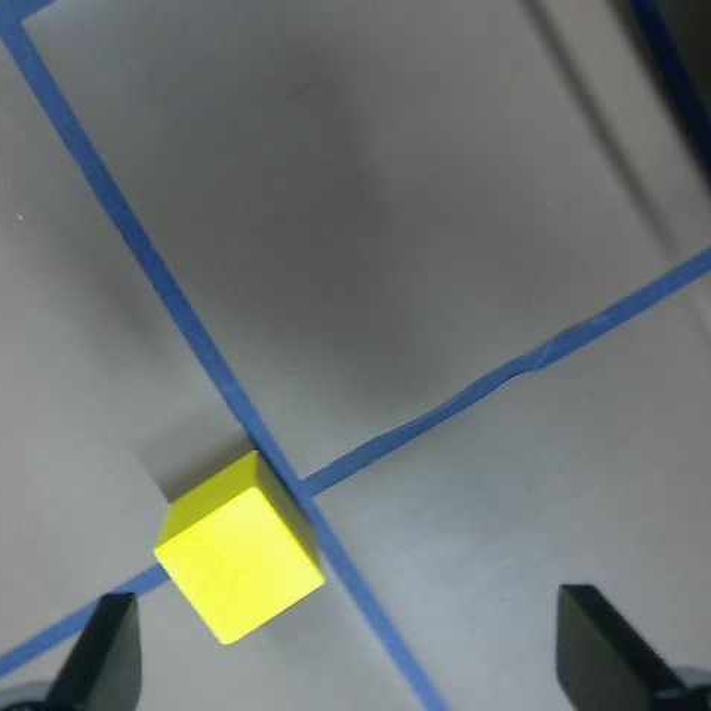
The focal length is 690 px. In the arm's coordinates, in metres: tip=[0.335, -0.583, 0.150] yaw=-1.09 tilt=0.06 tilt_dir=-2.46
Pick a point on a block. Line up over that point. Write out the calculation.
Block: at (242, 547)
Where the gripper would land: (313, 428)
Gap right in the picture ≈ -0.032 m
Gap up in the picture ≈ -0.040 m
Picture right, in the arm's axes = (cos(yaw), sin(yaw)) = (cos(-1.09), sin(-1.09)) = (0.462, -0.887)
Picture up, in the arm's axes = (-sin(yaw), cos(yaw)) = (0.887, 0.462)
Move = gap right · picture right + gap up · picture up = -0.032 · (0.462, -0.887) + (-0.040) · (0.887, 0.462) = (-0.050, 0.010) m
Target = tip + move = (0.335, -0.583) + (-0.050, 0.010) = (0.285, -0.573) m
Length of the move = √((-0.050)² + 0.010²) = 0.051 m
Lined up to begin with (within 0.02 m)? 0.051 ≥ 0.02, so no
